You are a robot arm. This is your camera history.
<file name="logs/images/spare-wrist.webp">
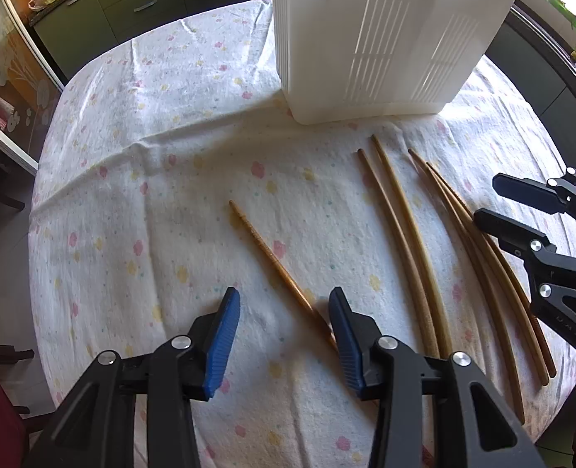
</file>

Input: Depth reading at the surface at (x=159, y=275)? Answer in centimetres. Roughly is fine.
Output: 13 centimeters.
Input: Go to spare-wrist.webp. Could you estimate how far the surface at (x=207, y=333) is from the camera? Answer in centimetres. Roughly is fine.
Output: 8 centimeters.
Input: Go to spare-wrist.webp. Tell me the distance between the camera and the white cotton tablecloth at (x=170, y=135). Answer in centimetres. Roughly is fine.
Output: 16 centimeters.
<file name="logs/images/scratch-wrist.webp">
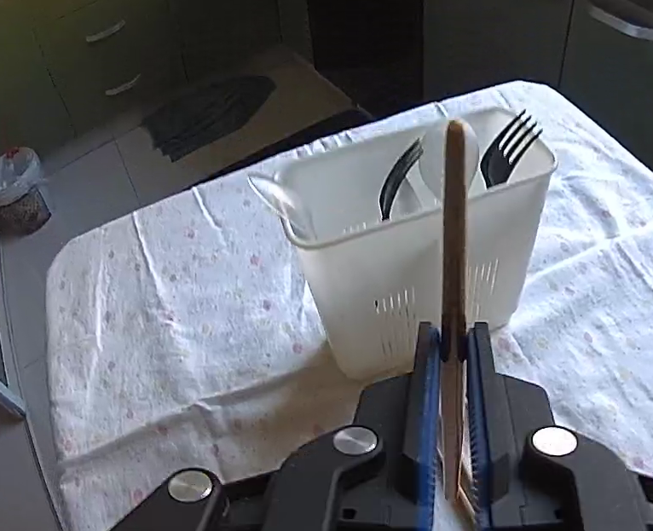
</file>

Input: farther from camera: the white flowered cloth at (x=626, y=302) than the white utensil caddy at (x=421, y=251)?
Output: Yes.
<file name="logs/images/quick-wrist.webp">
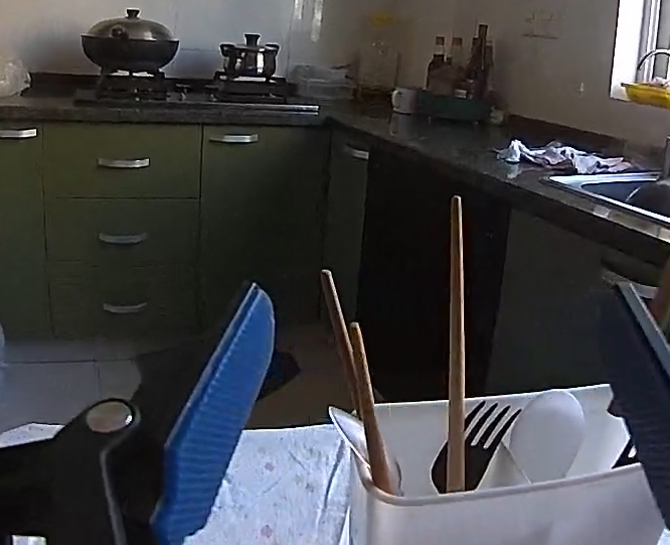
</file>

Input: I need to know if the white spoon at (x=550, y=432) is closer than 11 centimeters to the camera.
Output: No.
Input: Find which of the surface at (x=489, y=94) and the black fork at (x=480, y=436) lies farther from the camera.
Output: The surface at (x=489, y=94).
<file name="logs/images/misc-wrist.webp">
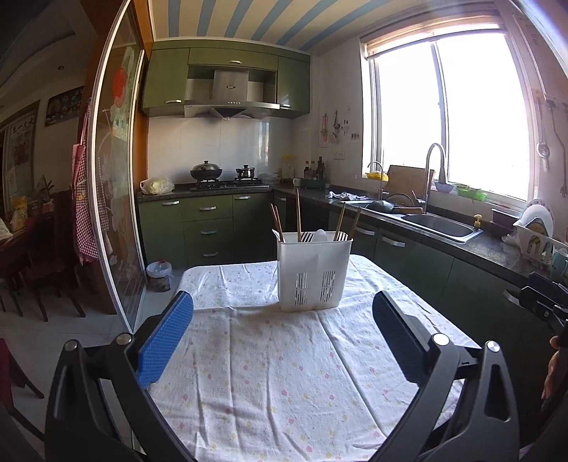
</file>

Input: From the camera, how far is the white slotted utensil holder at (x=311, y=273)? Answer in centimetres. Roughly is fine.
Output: 41 centimeters.
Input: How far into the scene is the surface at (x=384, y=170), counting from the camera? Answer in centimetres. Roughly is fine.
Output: 163 centimeters.
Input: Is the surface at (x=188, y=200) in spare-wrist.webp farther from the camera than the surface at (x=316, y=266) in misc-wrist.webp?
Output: No.
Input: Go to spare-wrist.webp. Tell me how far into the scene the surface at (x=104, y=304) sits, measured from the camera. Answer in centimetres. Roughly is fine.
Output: 12 centimeters.
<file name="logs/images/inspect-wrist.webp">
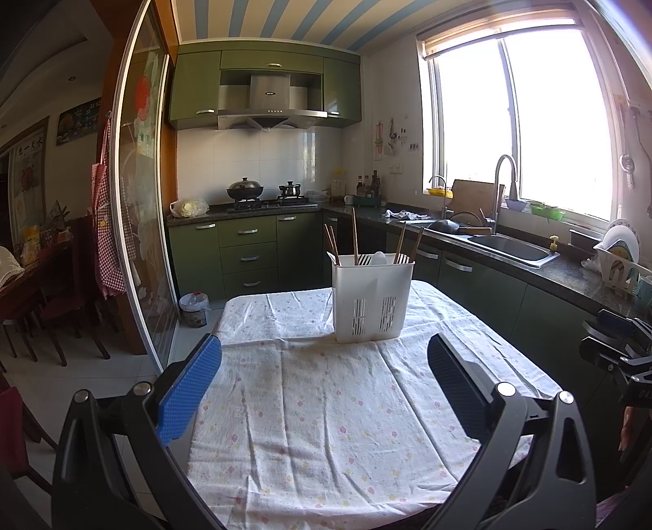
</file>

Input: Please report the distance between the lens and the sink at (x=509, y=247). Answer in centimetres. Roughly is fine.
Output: 99 centimeters.
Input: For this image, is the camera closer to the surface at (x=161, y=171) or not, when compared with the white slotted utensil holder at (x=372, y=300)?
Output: No.
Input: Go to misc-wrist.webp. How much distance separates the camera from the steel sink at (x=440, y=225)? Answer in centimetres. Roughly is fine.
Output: 98 centimeters.
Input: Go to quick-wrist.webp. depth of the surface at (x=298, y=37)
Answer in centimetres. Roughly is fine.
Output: 226 centimeters.
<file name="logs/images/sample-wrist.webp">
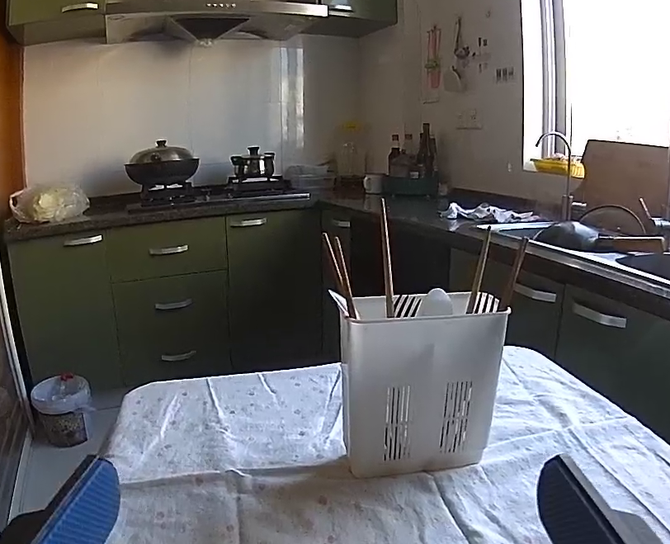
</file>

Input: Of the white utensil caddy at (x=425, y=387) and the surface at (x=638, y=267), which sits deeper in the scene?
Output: The surface at (x=638, y=267).
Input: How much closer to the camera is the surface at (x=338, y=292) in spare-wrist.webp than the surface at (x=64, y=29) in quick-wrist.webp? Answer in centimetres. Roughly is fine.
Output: 182 centimeters.
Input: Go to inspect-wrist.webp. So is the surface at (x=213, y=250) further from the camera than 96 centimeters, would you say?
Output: Yes.
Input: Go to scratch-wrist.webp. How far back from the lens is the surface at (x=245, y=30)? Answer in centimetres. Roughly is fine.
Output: 182 centimeters.
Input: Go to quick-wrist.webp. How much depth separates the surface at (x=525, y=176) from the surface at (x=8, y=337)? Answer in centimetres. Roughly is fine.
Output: 59 centimeters.
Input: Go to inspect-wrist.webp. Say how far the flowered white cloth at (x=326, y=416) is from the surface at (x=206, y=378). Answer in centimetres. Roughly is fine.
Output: 26 centimeters.
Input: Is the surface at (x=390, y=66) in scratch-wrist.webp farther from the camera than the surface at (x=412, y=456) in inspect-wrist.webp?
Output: Yes.
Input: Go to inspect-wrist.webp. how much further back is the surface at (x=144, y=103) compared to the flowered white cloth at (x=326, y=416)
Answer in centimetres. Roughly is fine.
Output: 65 centimeters.
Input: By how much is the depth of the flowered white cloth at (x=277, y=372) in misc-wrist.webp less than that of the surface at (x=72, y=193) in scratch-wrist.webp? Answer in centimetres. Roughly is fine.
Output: 141 centimeters.
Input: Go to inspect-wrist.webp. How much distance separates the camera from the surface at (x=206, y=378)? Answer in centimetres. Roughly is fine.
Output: 9 centimeters.
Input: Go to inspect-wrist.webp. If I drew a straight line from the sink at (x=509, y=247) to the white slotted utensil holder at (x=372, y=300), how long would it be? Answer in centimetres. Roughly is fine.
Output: 101 centimeters.
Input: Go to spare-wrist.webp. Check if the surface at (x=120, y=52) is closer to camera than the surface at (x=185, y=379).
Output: No.
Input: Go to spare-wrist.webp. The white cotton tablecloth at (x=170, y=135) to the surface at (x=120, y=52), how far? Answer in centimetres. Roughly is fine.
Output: 21 centimeters.
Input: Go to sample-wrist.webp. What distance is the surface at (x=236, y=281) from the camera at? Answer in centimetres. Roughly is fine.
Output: 203 centimeters.
